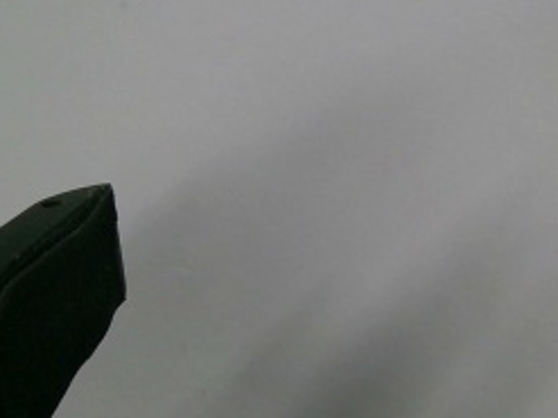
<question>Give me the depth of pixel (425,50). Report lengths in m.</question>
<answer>0.172 m from the camera.</answer>
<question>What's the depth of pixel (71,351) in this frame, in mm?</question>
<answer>Its depth is about 79 mm.</answer>
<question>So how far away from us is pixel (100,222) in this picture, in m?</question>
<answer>Looks like 0.087 m.</answer>
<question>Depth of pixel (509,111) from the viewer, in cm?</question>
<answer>Roughly 16.1 cm from the viewpoint.</answer>
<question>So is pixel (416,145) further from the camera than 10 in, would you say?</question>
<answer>No</answer>
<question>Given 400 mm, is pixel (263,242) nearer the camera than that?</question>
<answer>Yes</answer>
